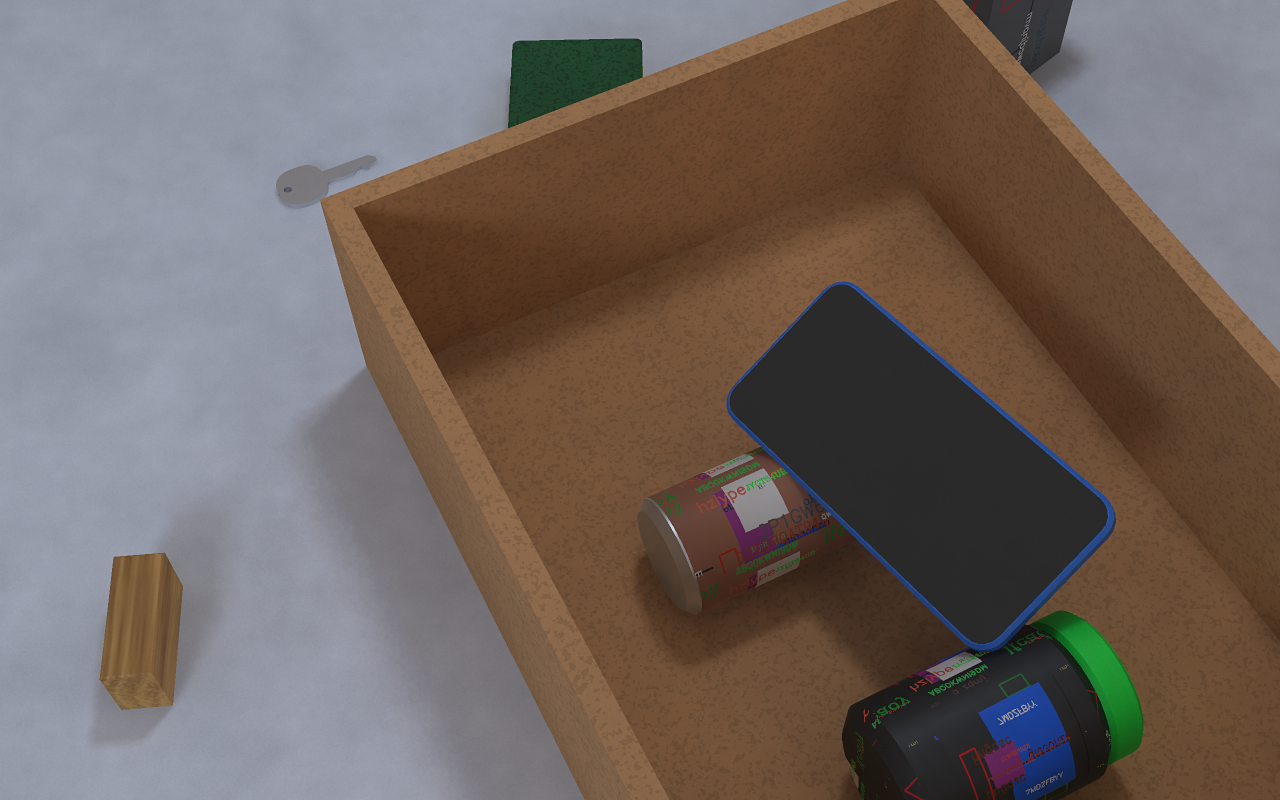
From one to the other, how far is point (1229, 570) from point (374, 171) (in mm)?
460

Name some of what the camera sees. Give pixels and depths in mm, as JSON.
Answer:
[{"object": "jar", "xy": [999, 720], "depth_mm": 597}, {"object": "phone", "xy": [920, 466], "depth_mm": 648}]

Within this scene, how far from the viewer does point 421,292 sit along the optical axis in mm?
737

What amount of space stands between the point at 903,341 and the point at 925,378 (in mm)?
19

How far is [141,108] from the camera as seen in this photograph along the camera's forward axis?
876 millimetres

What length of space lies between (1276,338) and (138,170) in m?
0.577

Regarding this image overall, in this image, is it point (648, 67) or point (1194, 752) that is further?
point (648, 67)

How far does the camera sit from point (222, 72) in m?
0.890

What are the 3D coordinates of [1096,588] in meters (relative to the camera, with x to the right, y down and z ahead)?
(0.196, 0.081, 0.699)

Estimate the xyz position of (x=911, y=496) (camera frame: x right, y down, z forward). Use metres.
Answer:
(0.108, 0.038, 0.645)

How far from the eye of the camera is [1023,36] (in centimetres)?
83.8

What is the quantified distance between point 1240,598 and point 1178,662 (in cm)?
4.3

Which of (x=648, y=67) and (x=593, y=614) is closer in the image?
(x=593, y=614)

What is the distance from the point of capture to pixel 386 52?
895 millimetres

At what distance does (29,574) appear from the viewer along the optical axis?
0.718m

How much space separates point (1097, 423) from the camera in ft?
2.449

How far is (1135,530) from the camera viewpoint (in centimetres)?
71.5

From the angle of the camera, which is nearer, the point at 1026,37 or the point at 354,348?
the point at 354,348
